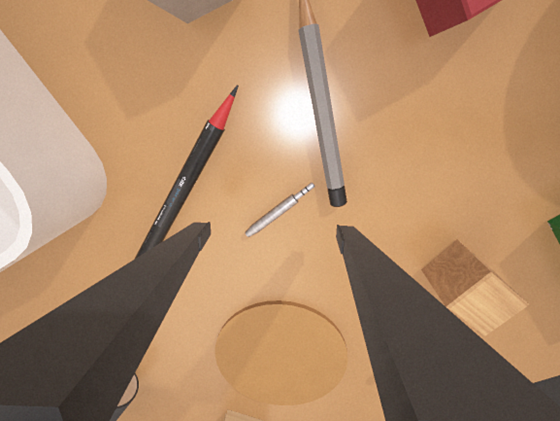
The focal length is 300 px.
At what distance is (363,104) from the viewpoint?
0.161m

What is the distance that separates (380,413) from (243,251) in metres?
0.182

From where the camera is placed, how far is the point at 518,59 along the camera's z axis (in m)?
0.147

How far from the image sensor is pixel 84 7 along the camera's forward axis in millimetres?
154

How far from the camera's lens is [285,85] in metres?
0.160

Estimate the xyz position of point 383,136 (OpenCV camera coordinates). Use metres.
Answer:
(0.058, -0.042, 0.166)

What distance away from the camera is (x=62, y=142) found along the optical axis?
0.536 ft

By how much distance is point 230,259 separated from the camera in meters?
0.203

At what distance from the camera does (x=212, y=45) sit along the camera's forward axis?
15.6cm

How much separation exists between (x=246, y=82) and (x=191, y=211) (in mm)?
85

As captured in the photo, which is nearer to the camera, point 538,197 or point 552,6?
point 552,6

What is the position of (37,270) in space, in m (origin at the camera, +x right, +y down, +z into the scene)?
(-0.173, 0.043, 0.219)

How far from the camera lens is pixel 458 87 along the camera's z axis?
154 mm

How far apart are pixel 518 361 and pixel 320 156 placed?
211mm

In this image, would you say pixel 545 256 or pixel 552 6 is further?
pixel 545 256

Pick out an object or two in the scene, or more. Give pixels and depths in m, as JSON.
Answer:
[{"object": "block", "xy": [472, 289], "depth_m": 0.154}, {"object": "plug", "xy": [278, 211], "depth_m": 0.181}, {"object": "coaster", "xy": [281, 353], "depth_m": 0.226}, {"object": "pencil", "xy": [320, 99], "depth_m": 0.153}, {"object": "pen", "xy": [188, 175], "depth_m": 0.173}]

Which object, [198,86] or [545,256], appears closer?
[198,86]

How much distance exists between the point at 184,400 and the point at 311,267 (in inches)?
6.61
